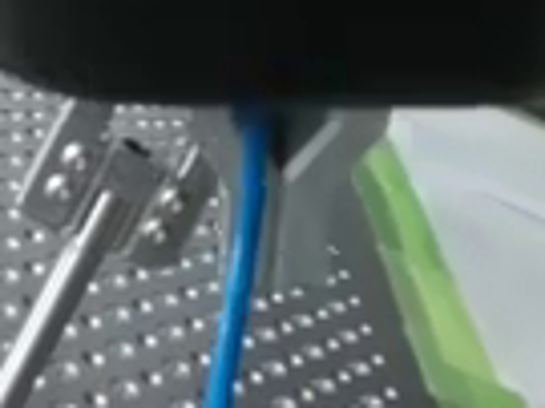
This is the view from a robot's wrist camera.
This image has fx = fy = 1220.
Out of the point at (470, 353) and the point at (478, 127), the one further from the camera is the point at (478, 127).
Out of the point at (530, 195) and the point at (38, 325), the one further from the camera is the point at (530, 195).
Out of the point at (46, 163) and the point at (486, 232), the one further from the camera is the point at (486, 232).
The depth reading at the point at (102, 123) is 21 centimeters.
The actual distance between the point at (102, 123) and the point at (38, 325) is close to 4 centimeters.
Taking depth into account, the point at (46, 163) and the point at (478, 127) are 66 centimeters apart.
